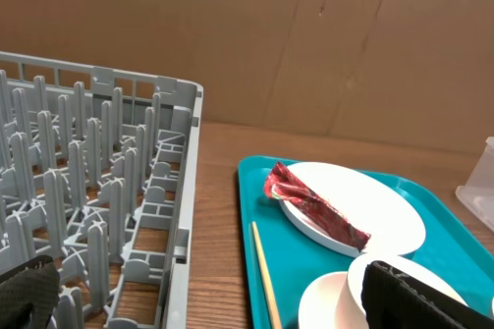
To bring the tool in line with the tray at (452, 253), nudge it right.
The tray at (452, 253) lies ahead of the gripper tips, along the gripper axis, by 22.8 cm.
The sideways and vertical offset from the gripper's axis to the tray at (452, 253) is 29.5 cm right and 20.1 cm down.
